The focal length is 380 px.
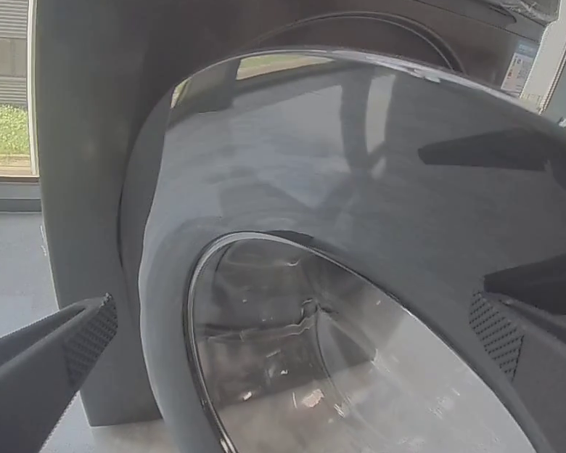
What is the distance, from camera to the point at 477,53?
371mm

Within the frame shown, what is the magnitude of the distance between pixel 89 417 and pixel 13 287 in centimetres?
36.4

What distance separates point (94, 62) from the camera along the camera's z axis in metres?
0.23

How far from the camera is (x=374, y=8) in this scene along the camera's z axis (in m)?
0.28

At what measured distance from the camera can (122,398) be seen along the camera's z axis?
548 millimetres

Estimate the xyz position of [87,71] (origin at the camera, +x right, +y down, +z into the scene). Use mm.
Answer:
(-141, -103, 233)

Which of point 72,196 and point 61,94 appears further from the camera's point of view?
point 72,196

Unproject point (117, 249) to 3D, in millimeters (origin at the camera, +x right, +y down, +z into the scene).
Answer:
(-156, 27, 350)

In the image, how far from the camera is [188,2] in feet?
0.74

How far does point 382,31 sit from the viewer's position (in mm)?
306

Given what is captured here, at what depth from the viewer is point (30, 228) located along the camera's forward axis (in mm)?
873

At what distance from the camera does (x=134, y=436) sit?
60.8cm

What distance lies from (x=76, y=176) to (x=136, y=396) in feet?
1.32

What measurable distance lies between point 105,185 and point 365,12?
269 millimetres

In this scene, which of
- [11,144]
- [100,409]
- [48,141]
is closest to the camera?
[48,141]

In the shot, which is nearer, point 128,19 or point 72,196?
point 128,19

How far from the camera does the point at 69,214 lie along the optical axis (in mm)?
307

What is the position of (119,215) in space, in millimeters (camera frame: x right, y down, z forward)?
(-145, -4, 326)

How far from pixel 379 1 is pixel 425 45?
0.09 m

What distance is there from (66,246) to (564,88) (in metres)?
2.27

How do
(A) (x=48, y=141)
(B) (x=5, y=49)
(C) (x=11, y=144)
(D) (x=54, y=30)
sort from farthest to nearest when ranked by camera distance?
(C) (x=11, y=144) → (B) (x=5, y=49) → (A) (x=48, y=141) → (D) (x=54, y=30)

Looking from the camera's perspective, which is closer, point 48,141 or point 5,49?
point 48,141

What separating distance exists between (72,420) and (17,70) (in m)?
0.74
